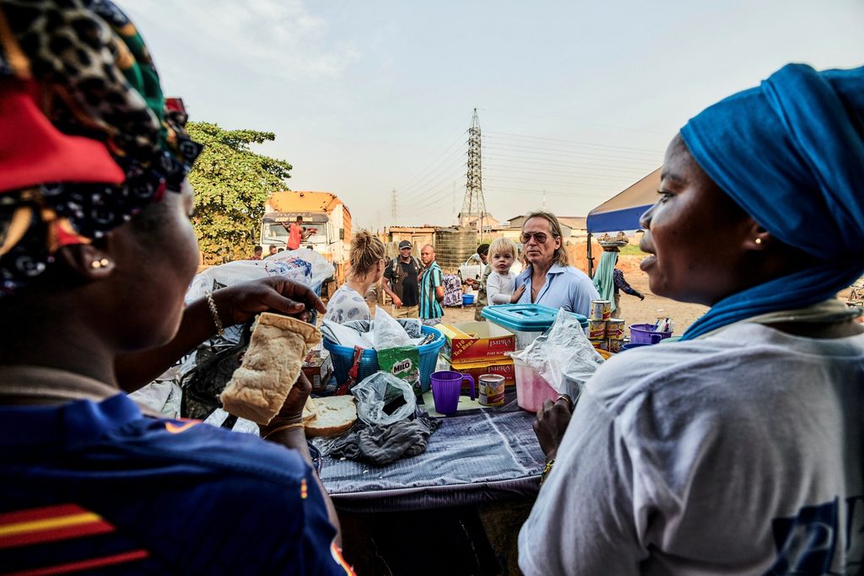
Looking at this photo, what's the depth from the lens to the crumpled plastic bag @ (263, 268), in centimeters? 142.5 centimeters
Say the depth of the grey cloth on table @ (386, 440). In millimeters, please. 1300 millimeters
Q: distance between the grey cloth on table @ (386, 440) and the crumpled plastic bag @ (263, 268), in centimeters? 63.4 centimeters
